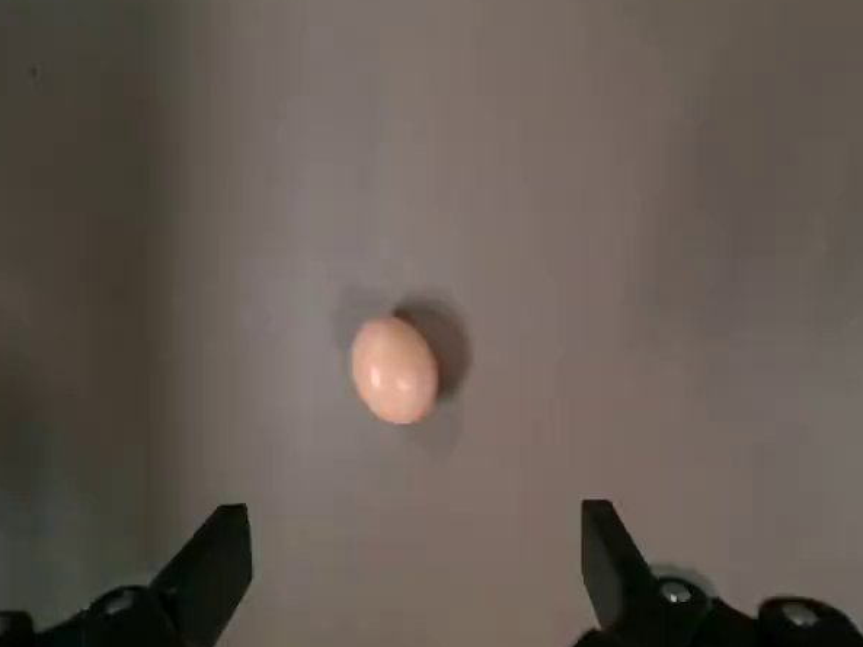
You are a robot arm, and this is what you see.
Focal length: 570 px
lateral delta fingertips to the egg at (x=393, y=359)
left by 2.0 cm

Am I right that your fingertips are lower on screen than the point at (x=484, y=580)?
no

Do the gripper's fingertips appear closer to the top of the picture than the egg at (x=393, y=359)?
no

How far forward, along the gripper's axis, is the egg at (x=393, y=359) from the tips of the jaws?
12.5 cm

